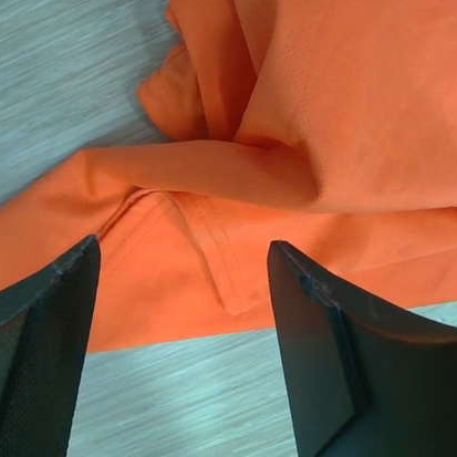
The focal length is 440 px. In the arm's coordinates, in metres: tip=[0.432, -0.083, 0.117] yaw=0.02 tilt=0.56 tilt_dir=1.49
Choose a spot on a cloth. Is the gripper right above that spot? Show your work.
Cloth: pixel (349, 97)
Where the gripper would land: (180, 190)
Gap right in the picture ~ 0.061 m
Gap up in the picture ~ 0.048 m
Picture right, in the arm's axes = (cos(yaw), sin(yaw)) = (cos(0.02), sin(0.02)) = (1.000, 0.020)
Picture up, in the arm's axes = (-sin(yaw), cos(yaw)) = (-0.020, 1.000)
Move = gap right * picture right + gap up * picture up = 0.061 * (1.000, 0.020) + 0.048 * (-0.020, 1.000) = (0.060, 0.049) m
New position = tip + move = (0.432, -0.083) + (0.060, 0.049) = (0.492, -0.034) m
Distance to move = sqrt(0.060**2 + 0.049**2) = 0.077 m
Lined up (within 0.02 m)? 0.077 >= 0.02, so no
